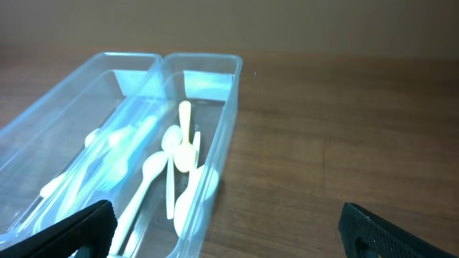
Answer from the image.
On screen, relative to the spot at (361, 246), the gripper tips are higher.
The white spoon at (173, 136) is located 298 millimeters from the end effector's fingertips.
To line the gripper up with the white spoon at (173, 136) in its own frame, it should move 90 millimeters to the left and 98 millimeters down.
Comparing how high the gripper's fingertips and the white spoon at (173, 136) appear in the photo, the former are lower.
